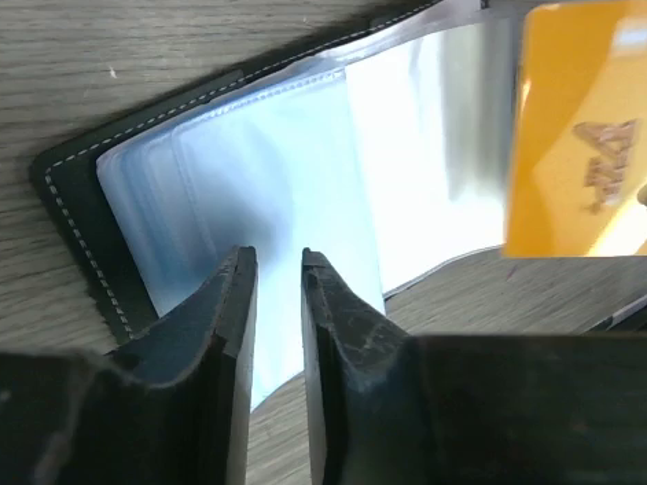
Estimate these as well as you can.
distance from fingertips to the yellow-orange credit card?
Answer:
approx. 10.4 centimetres
